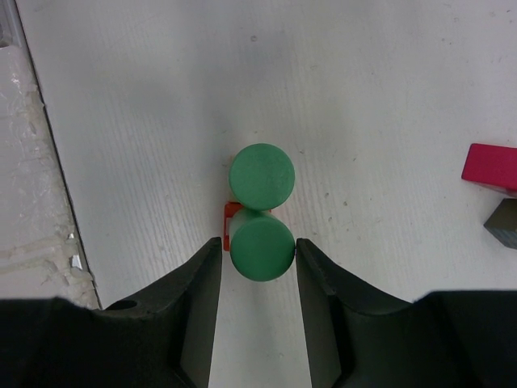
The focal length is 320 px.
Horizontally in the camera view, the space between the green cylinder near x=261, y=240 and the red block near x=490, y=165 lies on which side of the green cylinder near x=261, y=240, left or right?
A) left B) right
B)

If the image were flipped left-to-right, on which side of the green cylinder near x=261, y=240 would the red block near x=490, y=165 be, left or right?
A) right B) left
B)

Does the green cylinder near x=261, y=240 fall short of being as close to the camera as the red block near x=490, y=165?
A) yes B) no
B)

